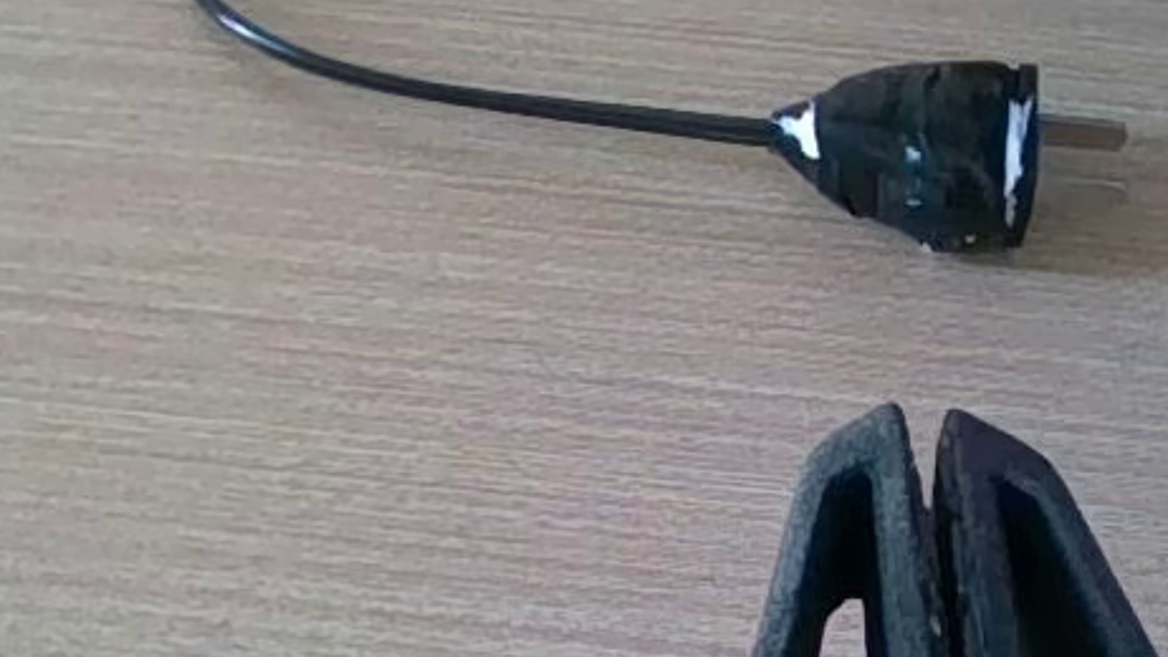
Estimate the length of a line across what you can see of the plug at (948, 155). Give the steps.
True size ≈ 2.9 cm
Opposite edges: (943, 64), (954, 248)
Size in pixels = √((954 − 943)² + (248 − 64)²) = 184 px
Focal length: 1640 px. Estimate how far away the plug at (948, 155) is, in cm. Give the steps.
Depth = focal length × true size / size in pixels = 1640 × 2.9 / 184 = 25.8 cm
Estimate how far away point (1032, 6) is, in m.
0.297
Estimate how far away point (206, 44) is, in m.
0.292
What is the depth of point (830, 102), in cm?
25.9
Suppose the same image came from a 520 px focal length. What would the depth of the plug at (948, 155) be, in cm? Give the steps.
Depth = focal length × true size / size in pixels = 520 × 2.9 / 184 = 8.2 cm
